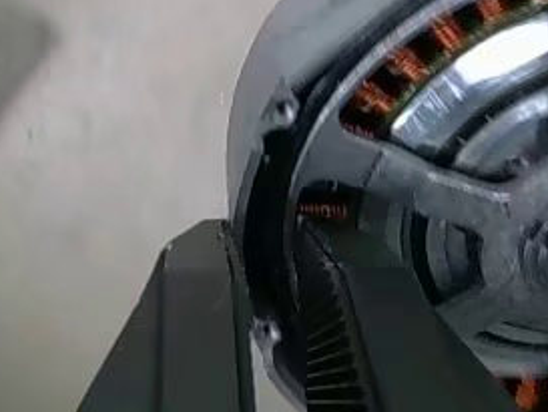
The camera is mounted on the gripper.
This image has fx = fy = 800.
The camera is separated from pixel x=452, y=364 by 7.1 cm.
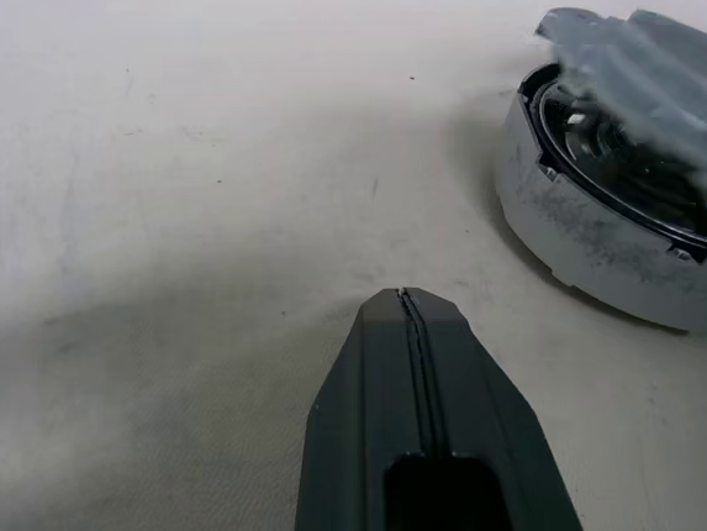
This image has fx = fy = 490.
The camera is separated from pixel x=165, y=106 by 14.3 cm.
